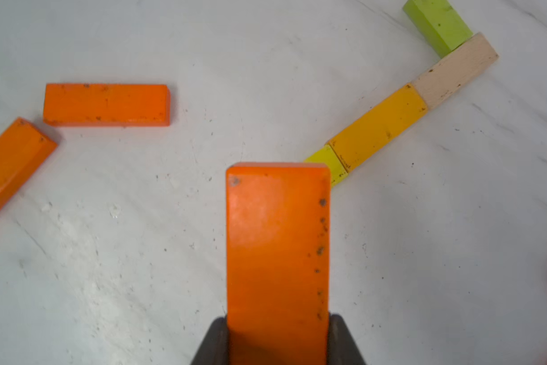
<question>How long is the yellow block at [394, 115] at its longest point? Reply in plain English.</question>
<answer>I'd guess 88 millimeters.</answer>
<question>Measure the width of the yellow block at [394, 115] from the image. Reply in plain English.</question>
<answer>Best guess: 28 millimeters.</answer>
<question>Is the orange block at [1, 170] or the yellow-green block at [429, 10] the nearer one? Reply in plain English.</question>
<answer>It looks like the orange block is nearer.</answer>
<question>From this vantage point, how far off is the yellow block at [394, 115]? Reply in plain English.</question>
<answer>About 250 millimeters.</answer>
